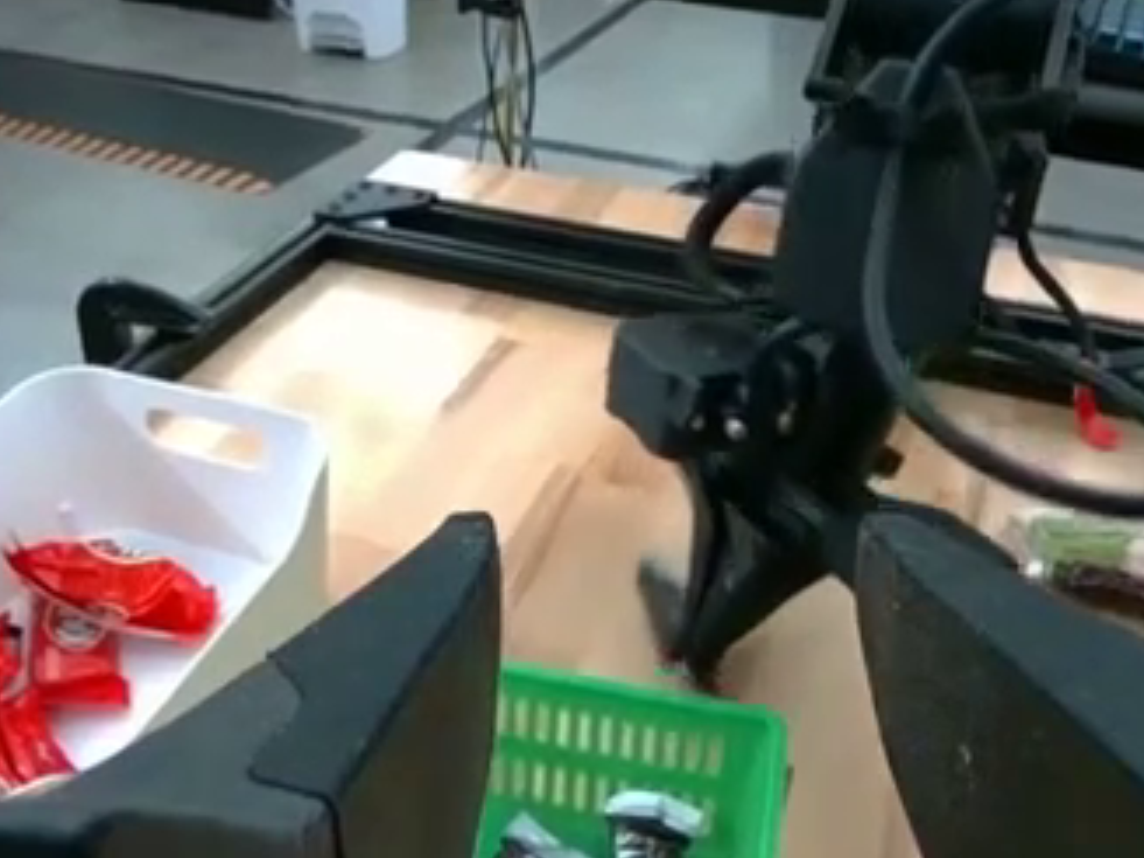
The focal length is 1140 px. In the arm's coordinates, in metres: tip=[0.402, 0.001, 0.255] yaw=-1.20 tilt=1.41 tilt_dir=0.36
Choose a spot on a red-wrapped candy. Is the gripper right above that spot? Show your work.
Red-wrapped candy: at (124, 586)
Where the gripper would land: below the picture
Gap right in the picture ≈ -0.174 m
Gap up in the picture ≈ 0.248 m
Picture right, in the arm's axes = (cos(yaw), sin(yaw)) = (cos(-1.20), sin(-1.20)) = (0.362, -0.932)
Picture up, in the arm's axes = (-sin(yaw), cos(yaw)) = (0.932, 0.362)
Move = gap right * picture right + gap up * picture up = -0.174 * (0.362, -0.932) + 0.248 * (0.932, 0.362) = (0.168, 0.252) m
New position = tip + move = (0.402, 0.001) + (0.168, 0.252) = (0.570, 0.253) m
Length of the move = sqrt(0.168^2 + 0.252^2) = 0.303 m
Lined up (within 0.02 m)? 0.303 >= 0.02, so no
